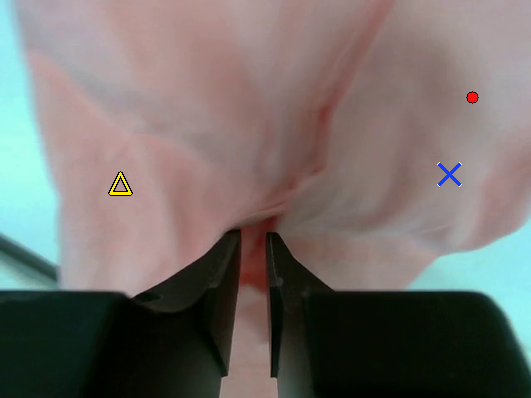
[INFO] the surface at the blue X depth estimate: 13 centimeters
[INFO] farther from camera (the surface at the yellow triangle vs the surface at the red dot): The surface at the yellow triangle
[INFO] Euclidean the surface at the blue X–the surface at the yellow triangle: 16 centimeters
